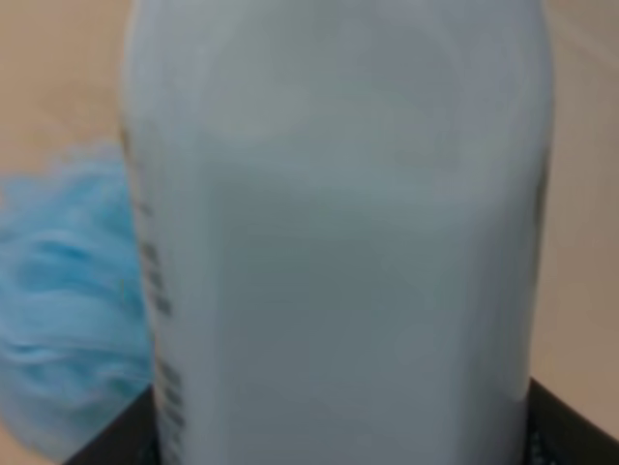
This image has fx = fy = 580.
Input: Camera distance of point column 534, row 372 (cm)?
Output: 32.2
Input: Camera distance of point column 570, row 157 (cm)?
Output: 36.5
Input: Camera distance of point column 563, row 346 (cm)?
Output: 32.6
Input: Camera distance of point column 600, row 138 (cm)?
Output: 36.9
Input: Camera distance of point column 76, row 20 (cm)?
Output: 40.7
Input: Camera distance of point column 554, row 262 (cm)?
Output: 34.2
